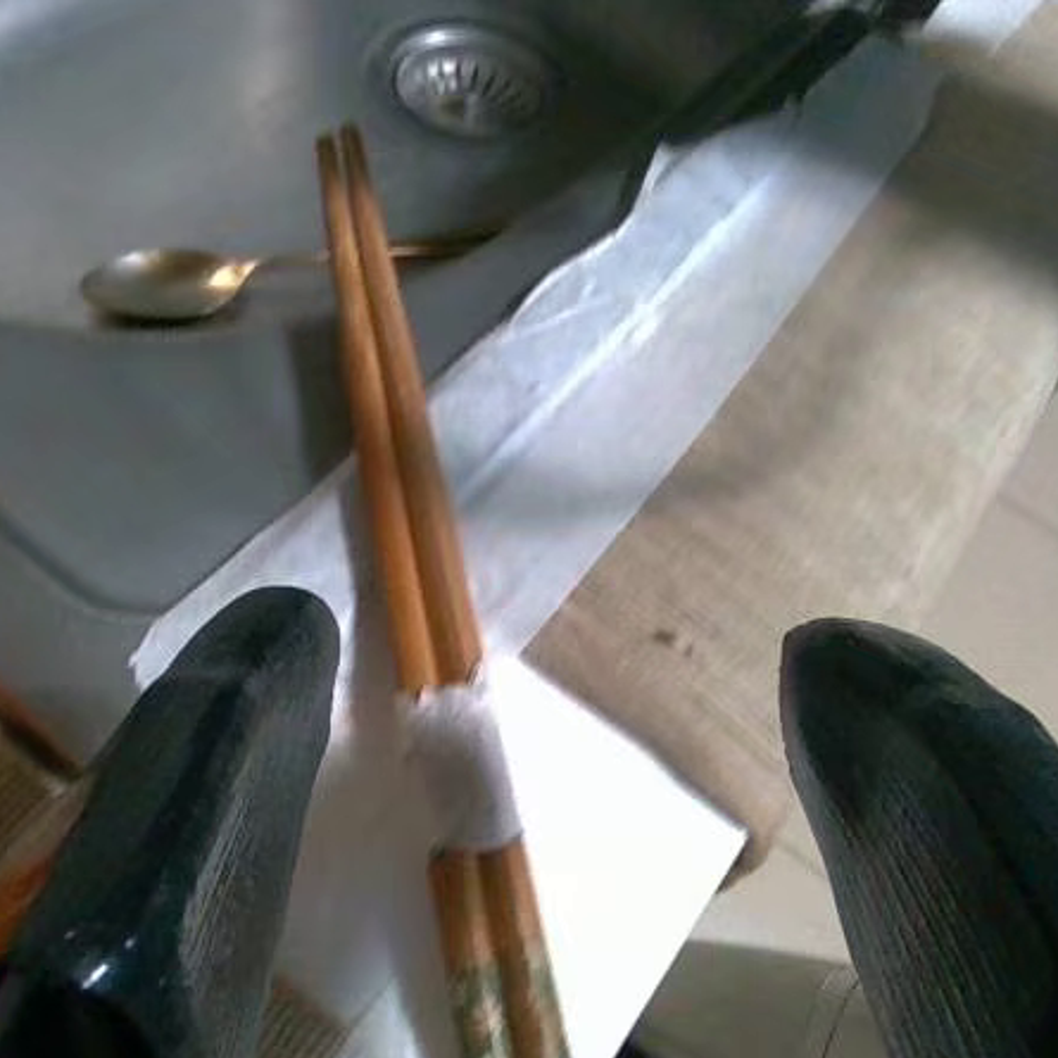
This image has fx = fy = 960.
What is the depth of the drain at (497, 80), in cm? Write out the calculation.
Real size ≈ 8.8 cm
Opposite edges: (393, 80), (555, 80)
Size in pixels = 555 - 393 = 162 px
Depth = focal length · real size / size in pixels = 960 · 8.8 / 162 = 52.1 cm
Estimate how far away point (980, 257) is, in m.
0.214
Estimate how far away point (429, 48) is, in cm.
52.7
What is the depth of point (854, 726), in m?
0.087
